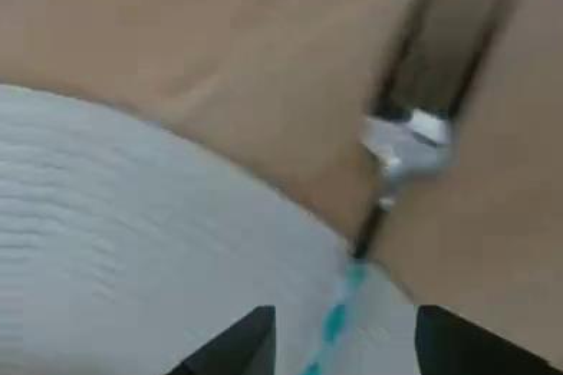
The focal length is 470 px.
In the wrist camera frame, the gripper points at the teal-striped utensil at column 328, row 341 by going down.
